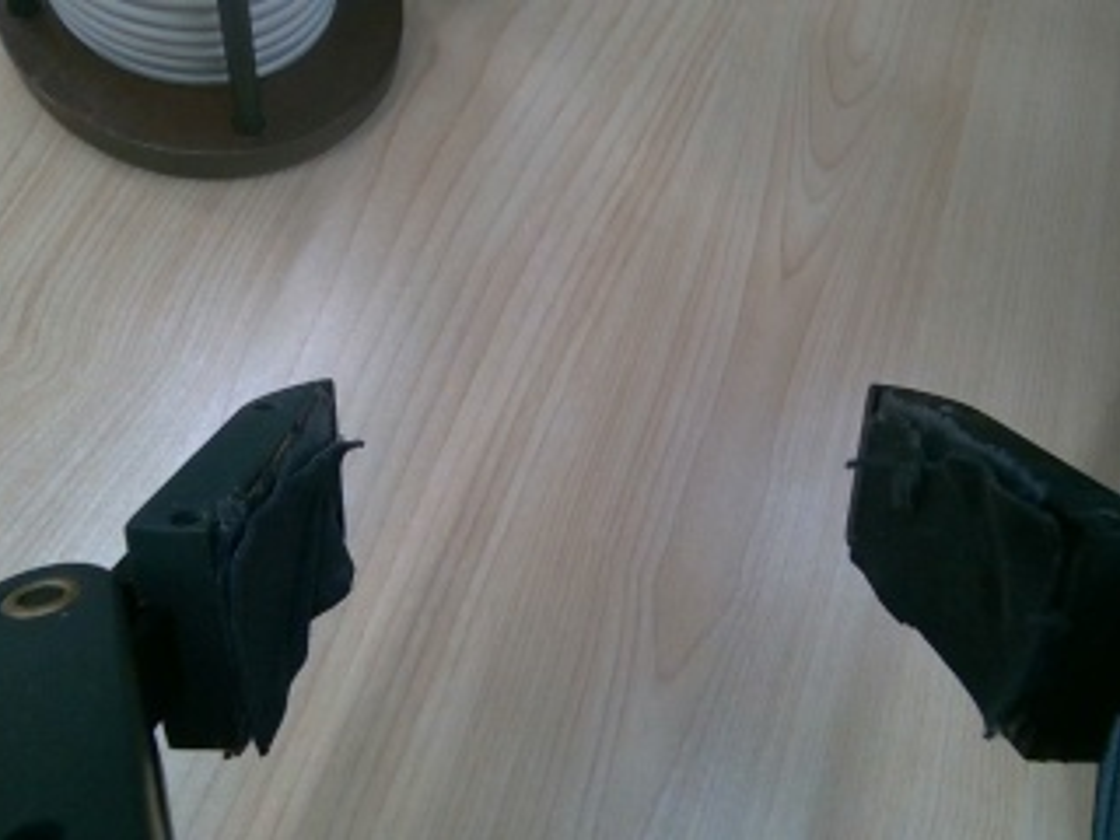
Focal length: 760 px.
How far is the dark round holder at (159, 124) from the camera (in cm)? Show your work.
True size: about 9.0 cm
Opposite edges: (29, 89), (386, 89)
Apparent size = 386 - 29 = 357 px
Distance from the camera = focal length * true size / apparent size = 760 * 9.0 / 357 = 19.2 cm
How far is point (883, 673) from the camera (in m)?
0.201
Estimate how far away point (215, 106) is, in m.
0.197
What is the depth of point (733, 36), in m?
0.261
